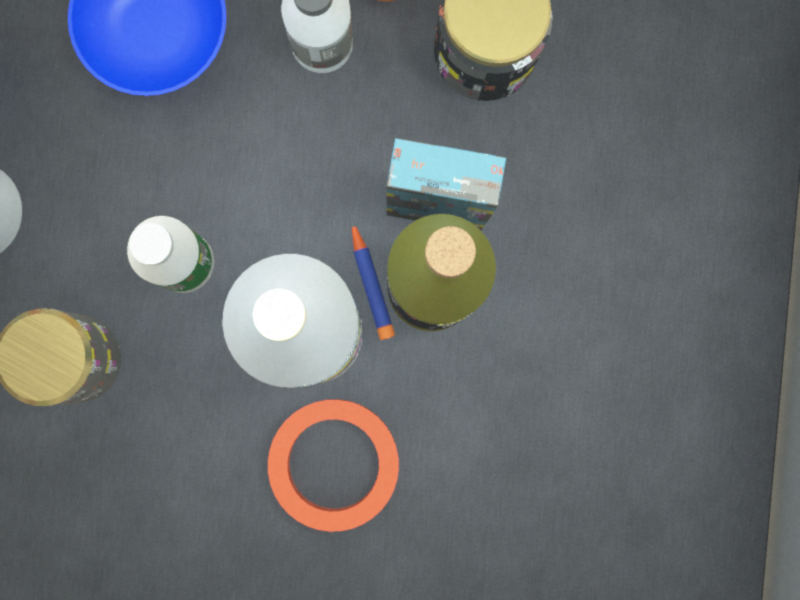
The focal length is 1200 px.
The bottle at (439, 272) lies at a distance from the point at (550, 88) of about 0.370 m.
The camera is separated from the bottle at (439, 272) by 0.725 m.
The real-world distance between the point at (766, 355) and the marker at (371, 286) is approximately 0.342 m.
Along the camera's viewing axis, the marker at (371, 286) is 1.013 m out.
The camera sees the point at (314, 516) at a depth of 0.990 m.
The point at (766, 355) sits 1.027 m from the camera.
